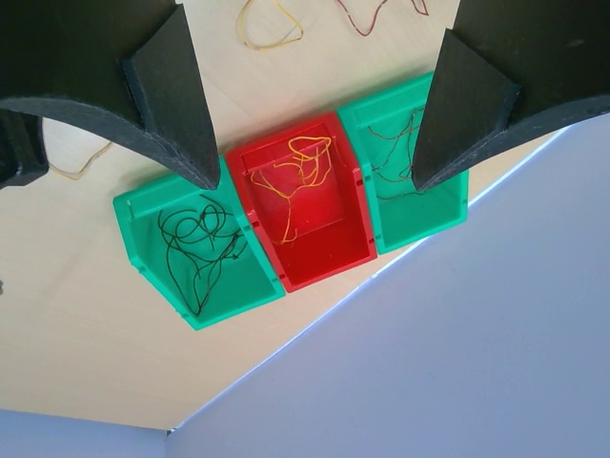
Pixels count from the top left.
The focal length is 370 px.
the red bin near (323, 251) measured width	12.1 cm
